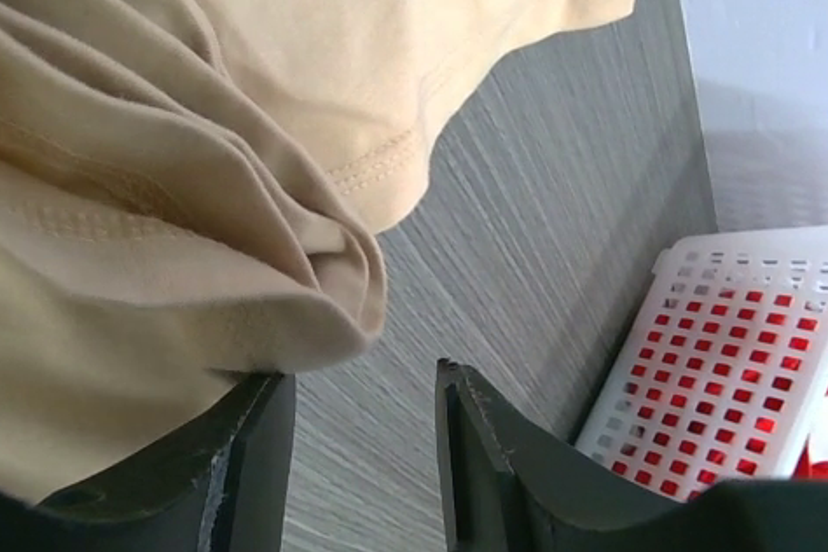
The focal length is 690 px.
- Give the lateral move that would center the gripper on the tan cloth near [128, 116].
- 4.1 centimeters to the left
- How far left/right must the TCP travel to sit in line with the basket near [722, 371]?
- 16.8 centimeters to the right
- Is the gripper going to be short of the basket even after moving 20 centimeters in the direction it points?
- nope
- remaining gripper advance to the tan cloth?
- 1.8 centimeters
